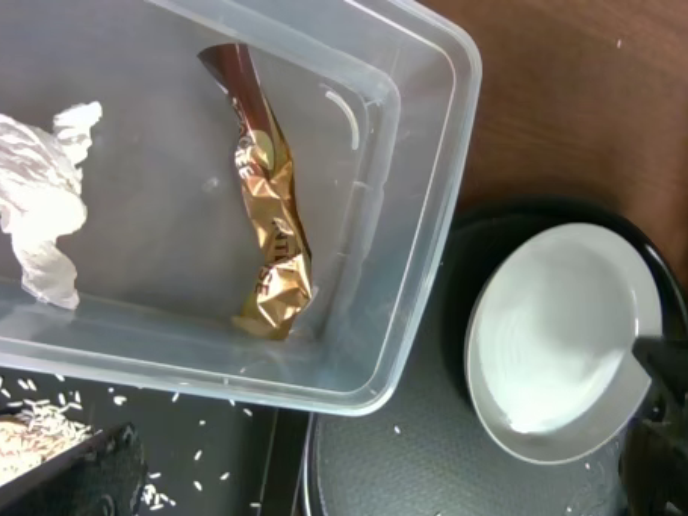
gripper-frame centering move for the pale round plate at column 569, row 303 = right by 5.8 in, then down by 4.8 in
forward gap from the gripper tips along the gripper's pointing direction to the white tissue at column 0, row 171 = 5.4 in
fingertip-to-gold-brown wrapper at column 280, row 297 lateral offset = left by 2.3 in
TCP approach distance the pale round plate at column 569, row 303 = 10.8 in
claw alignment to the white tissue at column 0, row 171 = left by 6.6 in, then up by 0.8 in
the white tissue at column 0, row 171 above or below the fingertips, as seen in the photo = above
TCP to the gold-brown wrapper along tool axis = 6.8 in
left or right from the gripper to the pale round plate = right
